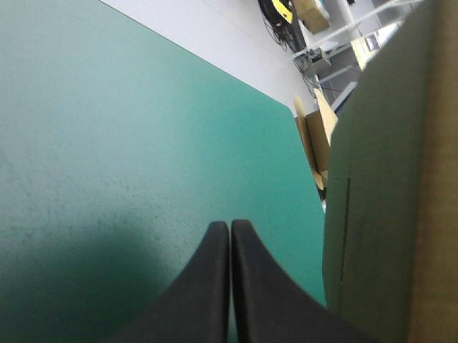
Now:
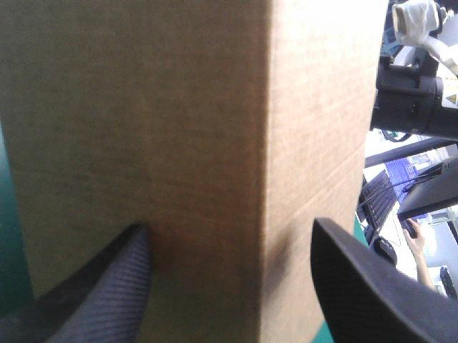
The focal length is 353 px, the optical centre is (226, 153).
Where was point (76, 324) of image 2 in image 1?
on the gripper
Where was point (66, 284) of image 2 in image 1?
on the gripper
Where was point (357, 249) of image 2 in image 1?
on the gripper
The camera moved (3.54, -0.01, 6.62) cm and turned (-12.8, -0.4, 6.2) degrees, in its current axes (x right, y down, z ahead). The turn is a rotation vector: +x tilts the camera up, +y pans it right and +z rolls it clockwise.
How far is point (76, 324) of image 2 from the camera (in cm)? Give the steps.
Same point in image 1: it moves with the camera, so can't triangulate
Estimated depth ≈ 6.6 cm
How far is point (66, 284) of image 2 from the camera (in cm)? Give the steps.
Same point in image 1: it moves with the camera, so can't triangulate
Estimated depth ≈ 8.1 cm
